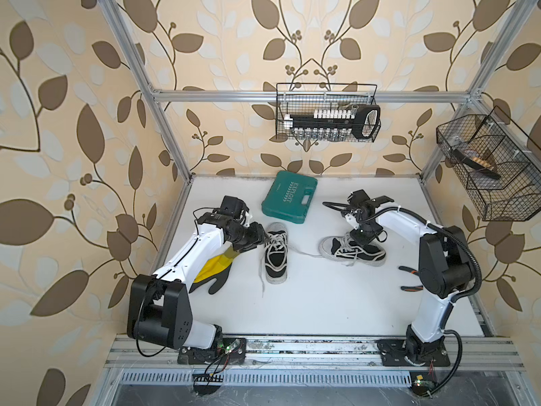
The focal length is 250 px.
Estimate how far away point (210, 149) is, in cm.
114.1
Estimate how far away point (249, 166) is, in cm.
122.8
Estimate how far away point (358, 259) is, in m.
0.895
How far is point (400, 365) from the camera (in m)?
0.731
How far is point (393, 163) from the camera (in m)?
1.209
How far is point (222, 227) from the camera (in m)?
0.598
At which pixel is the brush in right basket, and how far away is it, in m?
(471, 158), 0.762 m
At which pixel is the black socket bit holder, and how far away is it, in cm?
(361, 122), 85.6 cm
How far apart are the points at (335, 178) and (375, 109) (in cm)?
45.4
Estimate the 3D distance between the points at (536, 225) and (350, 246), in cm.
52.8
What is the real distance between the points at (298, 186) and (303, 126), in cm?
31.2
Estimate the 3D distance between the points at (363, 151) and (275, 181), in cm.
43.5
